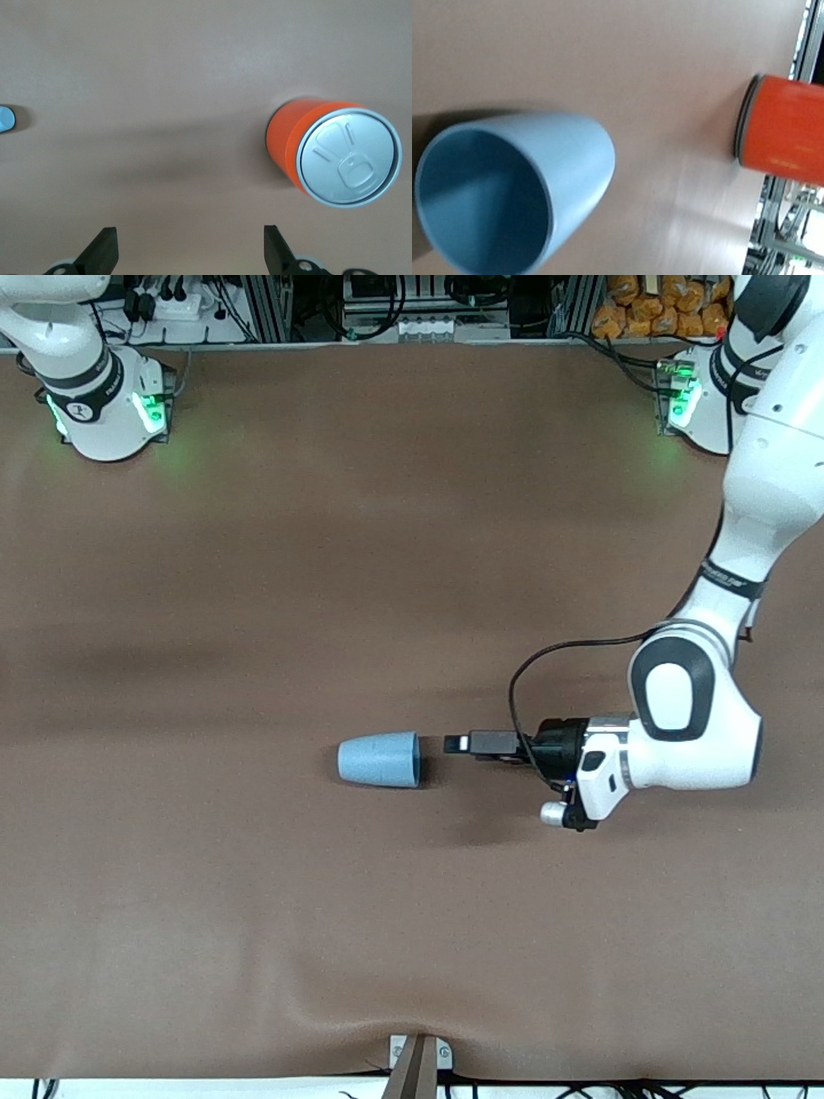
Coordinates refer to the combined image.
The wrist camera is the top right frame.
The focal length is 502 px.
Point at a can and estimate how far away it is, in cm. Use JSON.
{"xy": [802, 132], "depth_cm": 83.1}
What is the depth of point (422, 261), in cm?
25.9
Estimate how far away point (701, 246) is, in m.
0.852
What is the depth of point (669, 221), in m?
0.640
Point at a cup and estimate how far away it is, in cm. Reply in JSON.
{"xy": [514, 192], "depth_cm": 28.4}
